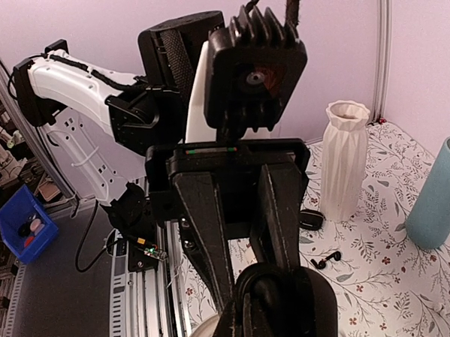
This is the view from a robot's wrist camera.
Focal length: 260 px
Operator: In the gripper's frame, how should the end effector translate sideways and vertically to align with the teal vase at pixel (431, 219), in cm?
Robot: 33.9 cm to the right, 13.1 cm down
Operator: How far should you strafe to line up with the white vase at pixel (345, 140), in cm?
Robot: 16.4 cm to the right
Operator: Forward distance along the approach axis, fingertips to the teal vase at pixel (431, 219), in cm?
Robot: ~23.1 cm
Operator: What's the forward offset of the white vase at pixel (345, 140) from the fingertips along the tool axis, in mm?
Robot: ~295 mm
